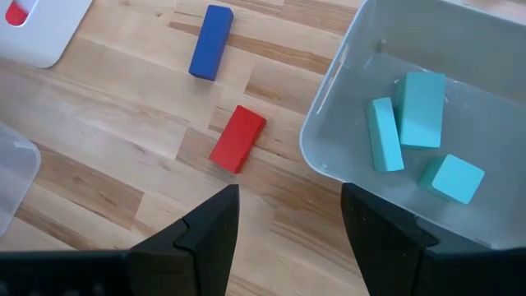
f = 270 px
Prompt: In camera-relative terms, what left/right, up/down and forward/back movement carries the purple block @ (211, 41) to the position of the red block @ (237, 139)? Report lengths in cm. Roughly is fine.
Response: right by 3 centimetres, then down by 10 centimetres, then back by 2 centimetres

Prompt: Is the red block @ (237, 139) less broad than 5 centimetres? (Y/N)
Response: Y

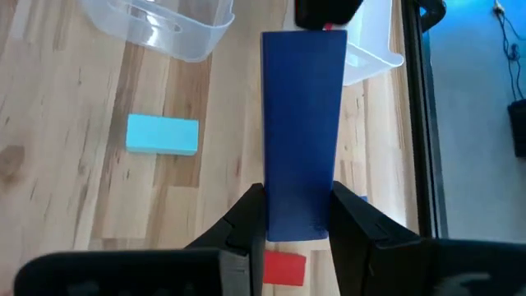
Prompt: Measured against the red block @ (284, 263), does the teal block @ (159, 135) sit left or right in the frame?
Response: left

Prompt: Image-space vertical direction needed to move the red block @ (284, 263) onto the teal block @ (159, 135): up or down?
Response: up

